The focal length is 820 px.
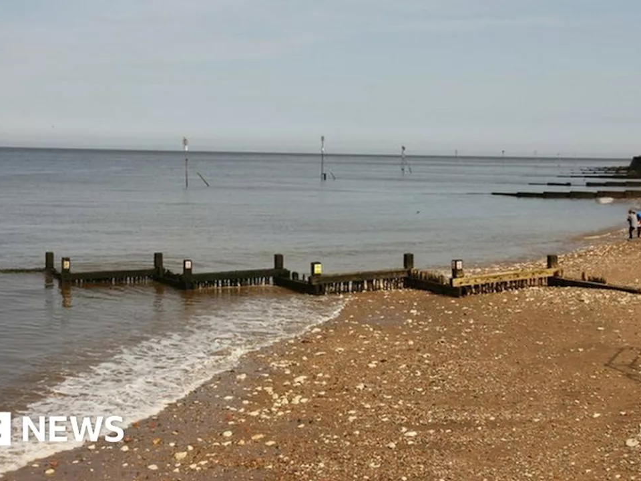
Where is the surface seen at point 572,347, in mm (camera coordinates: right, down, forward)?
(5641, 2385, 18504)

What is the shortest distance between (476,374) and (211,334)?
827cm

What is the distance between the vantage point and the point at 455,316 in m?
23.1

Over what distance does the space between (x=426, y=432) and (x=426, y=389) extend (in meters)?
2.48

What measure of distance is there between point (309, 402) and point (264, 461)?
2.94 m

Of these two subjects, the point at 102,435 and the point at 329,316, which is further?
the point at 329,316

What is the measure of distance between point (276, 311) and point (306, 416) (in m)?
11.4

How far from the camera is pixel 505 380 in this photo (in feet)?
52.6

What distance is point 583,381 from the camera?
15.5m

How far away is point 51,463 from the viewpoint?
1247 cm

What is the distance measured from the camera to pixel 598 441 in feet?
39.9

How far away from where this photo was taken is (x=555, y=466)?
445 inches

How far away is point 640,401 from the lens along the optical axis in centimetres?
1389

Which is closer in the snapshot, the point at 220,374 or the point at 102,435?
the point at 102,435

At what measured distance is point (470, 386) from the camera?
51.2ft

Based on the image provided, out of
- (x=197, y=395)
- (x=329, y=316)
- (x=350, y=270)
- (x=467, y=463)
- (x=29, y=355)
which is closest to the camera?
(x=467, y=463)

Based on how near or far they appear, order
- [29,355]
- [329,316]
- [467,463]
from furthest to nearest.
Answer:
[329,316] → [29,355] → [467,463]

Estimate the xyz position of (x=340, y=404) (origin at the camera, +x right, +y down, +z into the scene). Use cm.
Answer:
(35, 294, 1475)

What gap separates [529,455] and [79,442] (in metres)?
7.08

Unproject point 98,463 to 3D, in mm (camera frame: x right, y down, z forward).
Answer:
(-3356, 3377, 12335)

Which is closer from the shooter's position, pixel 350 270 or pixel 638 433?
pixel 638 433

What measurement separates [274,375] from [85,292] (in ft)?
47.4

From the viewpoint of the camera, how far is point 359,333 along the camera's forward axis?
69.8ft
